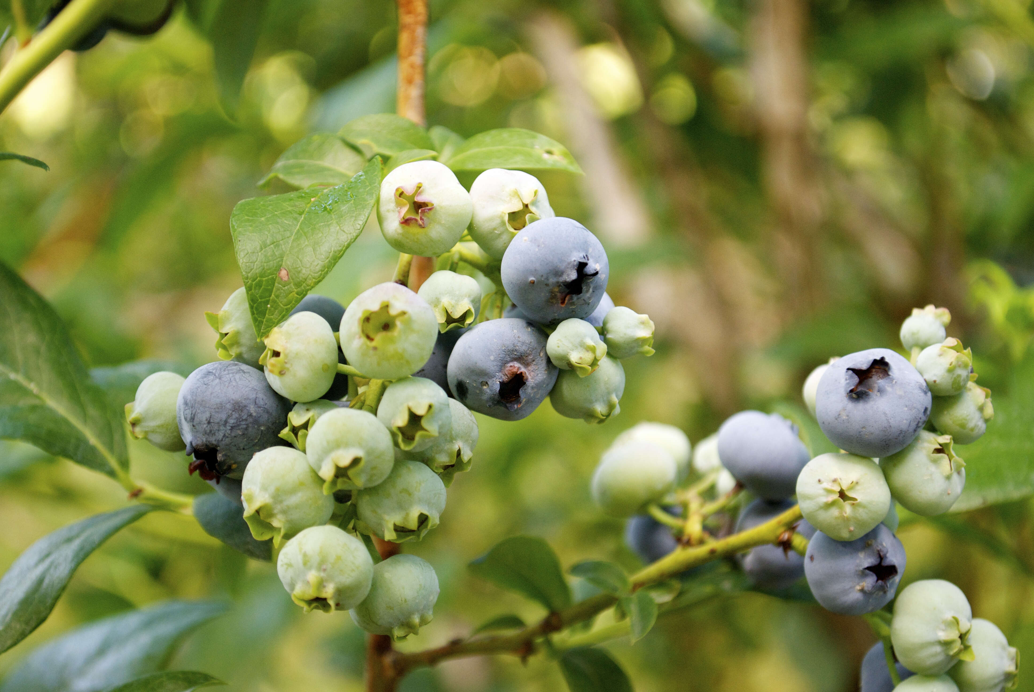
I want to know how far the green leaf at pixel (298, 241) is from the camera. 14 cm or so.
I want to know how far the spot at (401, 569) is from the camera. 14 cm or so.
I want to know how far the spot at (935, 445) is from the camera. 15 cm or so.
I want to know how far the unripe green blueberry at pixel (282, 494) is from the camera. 14 cm or so.
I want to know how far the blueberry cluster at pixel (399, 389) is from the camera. 14 cm or so.
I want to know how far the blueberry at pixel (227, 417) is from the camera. 14 cm or so.
